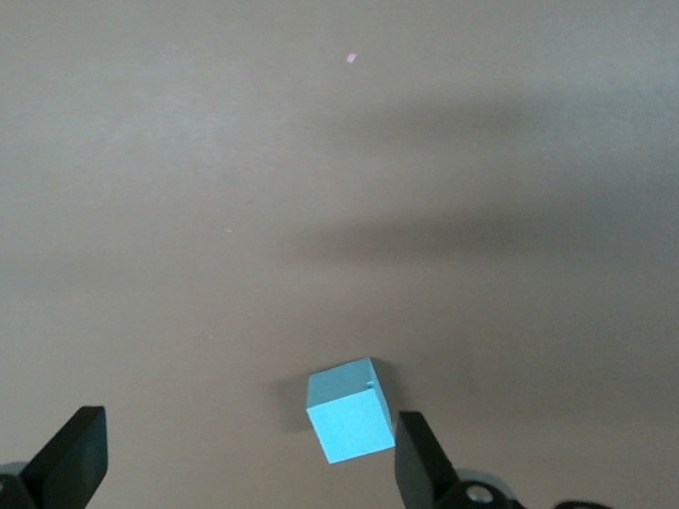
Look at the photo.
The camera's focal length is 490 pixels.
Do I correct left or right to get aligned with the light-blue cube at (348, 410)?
right

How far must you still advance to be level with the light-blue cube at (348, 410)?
about 24.9 centimeters

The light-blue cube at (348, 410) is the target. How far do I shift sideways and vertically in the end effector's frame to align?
right 6.6 centimeters, down 9.7 centimeters

